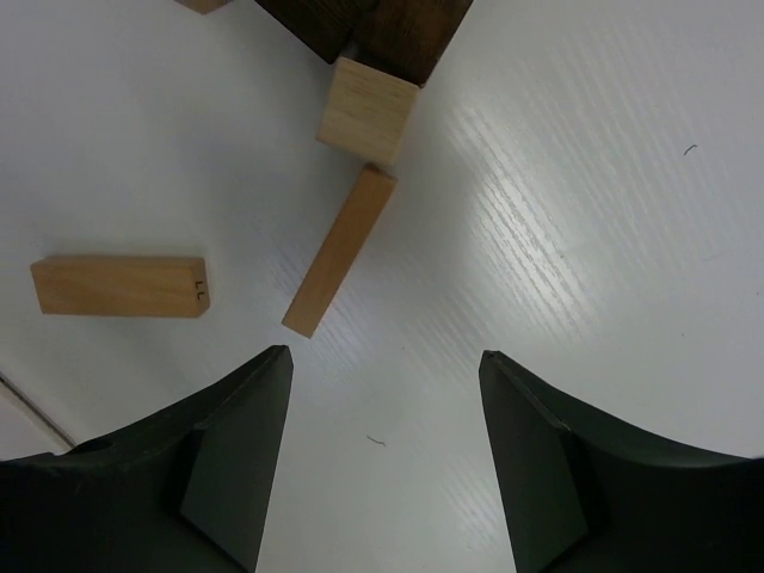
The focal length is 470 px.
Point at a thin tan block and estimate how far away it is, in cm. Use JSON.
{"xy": [75, 285], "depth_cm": 20.9}
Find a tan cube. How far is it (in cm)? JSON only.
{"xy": [370, 106], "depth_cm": 16.1}
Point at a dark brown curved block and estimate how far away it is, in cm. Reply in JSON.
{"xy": [404, 36], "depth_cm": 15.6}
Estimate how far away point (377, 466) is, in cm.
25.1
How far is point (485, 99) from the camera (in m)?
0.187
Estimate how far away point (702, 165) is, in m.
0.192
